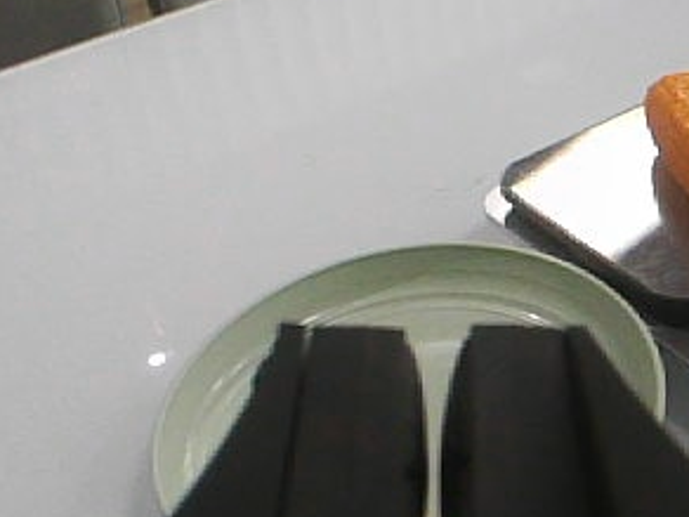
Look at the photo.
Operator: From the camera's point of view, is pixel (227,343) more than 1m away?
Options: Yes | No
Robot: No
Operator: From the camera's point of view, is pixel (152,452) more than 0.32m away?
Options: Yes | No
Robot: Yes
Operator: From the camera's point of view, is pixel (128,499) more than 1m away?
Options: No | Yes
Robot: No
Operator: From the camera's point of view, is pixel (428,93) more than 1.8m away?
Options: No | Yes
Robot: No
Operator: From the camera's point of view, is pixel (583,208) more than 0.34m away?
Options: No | Yes
Robot: Yes
Operator: From the camera's point of view, is pixel (654,24) more than 0.3m away?
Options: No | Yes
Robot: Yes
Operator: Find the distance between pixel (67,343) and the camera.
Options: 0.32m | 0.58m
Robot: 0.58m
